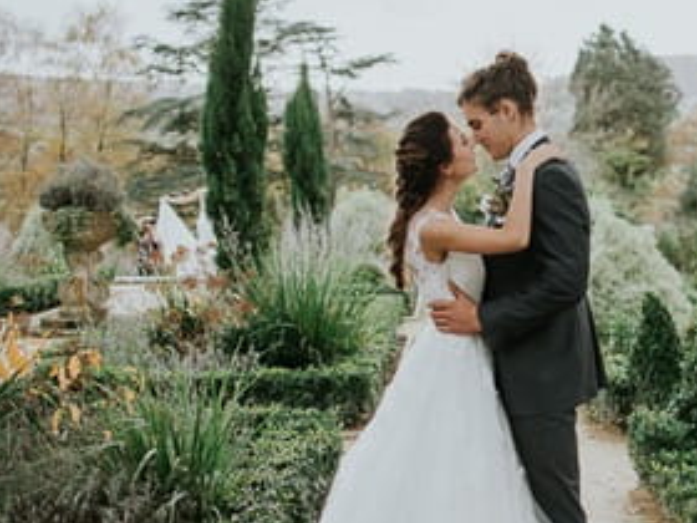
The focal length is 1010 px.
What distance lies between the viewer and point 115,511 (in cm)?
451

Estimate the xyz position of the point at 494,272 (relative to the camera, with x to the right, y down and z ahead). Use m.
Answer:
(0.57, 0.04, 3.96)

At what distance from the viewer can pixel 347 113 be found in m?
36.5

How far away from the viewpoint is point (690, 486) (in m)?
5.94

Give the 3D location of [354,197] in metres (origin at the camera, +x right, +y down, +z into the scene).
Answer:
(0.17, -1.42, 22.92)

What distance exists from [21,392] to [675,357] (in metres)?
5.27

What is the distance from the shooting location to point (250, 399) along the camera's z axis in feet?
25.6

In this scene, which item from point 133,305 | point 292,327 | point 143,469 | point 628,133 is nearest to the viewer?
point 143,469

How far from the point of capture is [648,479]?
690 cm

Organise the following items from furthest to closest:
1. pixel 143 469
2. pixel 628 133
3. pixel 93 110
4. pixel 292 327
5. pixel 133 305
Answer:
1. pixel 628 133
2. pixel 93 110
3. pixel 133 305
4. pixel 292 327
5. pixel 143 469

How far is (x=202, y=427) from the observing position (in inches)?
200

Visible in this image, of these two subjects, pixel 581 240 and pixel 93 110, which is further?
pixel 93 110

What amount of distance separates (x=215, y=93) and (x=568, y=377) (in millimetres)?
10906

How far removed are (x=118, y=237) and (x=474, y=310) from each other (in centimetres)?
1547

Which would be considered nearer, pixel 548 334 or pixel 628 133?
pixel 548 334

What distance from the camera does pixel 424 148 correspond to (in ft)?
13.1

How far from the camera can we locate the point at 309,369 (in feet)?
28.7

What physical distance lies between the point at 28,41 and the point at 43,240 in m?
13.0

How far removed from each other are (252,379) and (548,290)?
4.68 m

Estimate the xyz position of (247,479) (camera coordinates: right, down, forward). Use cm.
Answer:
(-50, 110, 521)

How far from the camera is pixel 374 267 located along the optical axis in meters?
18.9

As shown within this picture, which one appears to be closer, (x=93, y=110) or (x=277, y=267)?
(x=277, y=267)

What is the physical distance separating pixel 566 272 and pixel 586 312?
41 centimetres
